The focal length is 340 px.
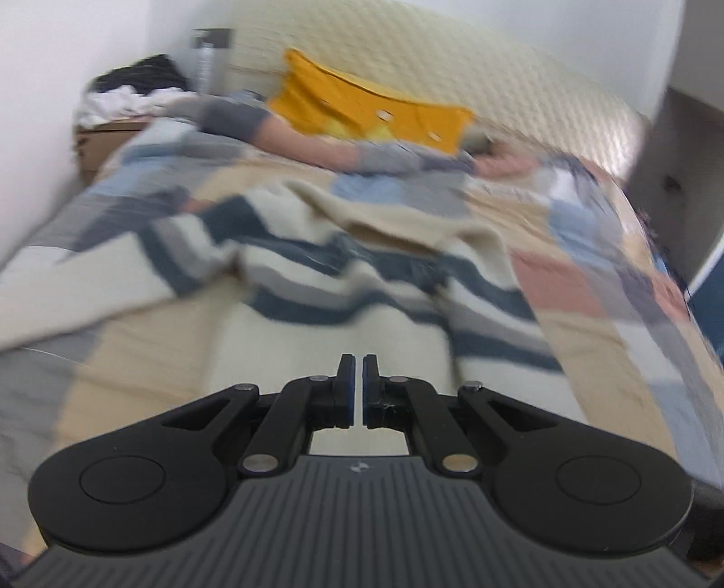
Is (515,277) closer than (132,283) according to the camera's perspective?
No

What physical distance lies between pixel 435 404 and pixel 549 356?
386 millimetres

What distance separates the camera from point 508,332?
39.4cm

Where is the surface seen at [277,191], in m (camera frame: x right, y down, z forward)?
(-0.139, -0.151, 0.532)

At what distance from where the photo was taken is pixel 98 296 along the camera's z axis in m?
0.33

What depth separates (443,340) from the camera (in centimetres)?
37.9

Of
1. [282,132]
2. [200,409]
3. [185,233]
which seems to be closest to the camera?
[200,409]

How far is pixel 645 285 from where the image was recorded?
695mm

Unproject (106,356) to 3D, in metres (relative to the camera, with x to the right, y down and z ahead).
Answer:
(-0.280, 0.080, 0.289)

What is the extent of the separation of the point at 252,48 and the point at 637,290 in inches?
56.77

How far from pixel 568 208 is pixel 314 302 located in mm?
764

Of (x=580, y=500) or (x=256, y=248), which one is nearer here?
(x=580, y=500)

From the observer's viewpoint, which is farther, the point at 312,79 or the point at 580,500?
the point at 312,79

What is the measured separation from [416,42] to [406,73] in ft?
0.42

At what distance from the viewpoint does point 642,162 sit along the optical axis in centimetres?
114.2

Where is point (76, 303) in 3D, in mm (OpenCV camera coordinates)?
(-356, 25, 311)

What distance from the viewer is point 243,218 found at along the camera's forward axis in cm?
47.7

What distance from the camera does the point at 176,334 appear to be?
34.0 cm

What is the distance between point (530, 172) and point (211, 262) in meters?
0.89

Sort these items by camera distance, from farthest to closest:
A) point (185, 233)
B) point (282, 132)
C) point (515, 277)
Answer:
point (282, 132) > point (515, 277) > point (185, 233)

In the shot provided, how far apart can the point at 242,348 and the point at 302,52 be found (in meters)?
1.08

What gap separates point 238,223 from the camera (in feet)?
1.54

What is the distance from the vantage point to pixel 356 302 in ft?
1.31
